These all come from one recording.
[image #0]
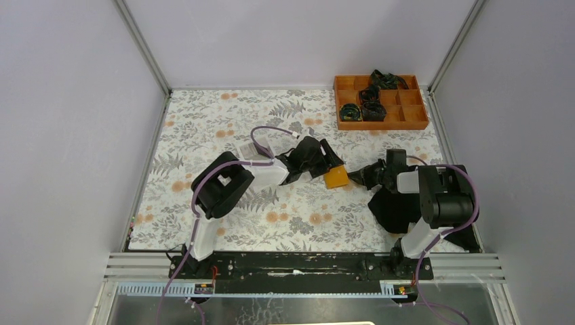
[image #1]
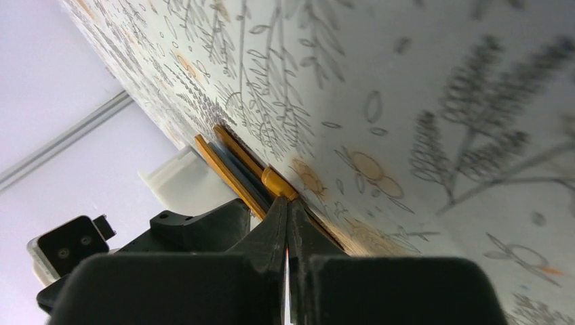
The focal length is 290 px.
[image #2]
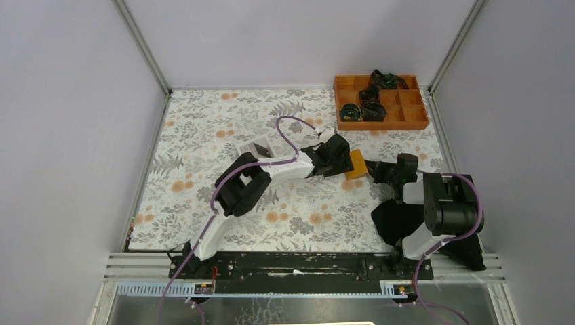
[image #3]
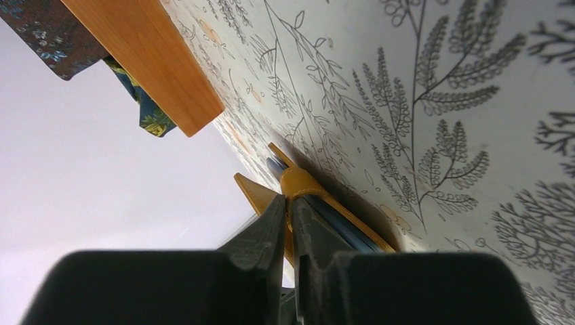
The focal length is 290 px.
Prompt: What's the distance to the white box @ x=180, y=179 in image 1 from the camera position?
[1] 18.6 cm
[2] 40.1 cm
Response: 2

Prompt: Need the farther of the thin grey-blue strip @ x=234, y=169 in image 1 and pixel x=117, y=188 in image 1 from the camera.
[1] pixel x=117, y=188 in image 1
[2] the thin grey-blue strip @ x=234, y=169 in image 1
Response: 1

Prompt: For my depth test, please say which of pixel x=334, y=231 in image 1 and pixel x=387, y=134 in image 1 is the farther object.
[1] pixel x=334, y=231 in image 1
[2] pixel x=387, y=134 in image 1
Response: 1

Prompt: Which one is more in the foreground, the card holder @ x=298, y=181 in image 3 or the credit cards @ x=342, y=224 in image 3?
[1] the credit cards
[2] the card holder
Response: 1

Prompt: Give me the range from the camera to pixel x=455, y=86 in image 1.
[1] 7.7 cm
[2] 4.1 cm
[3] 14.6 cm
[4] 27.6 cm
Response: 2

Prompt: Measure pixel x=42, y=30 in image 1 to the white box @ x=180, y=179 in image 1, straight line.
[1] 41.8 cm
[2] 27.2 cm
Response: 1

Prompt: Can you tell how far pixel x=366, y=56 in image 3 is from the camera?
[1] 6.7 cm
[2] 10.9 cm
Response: 1

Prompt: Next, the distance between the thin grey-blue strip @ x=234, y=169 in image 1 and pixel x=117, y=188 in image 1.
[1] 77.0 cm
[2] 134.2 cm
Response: 1

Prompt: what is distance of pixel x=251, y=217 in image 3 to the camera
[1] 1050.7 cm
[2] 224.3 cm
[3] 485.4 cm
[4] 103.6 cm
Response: 4

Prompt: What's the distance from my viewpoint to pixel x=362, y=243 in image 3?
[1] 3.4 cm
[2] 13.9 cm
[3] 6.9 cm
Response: 2

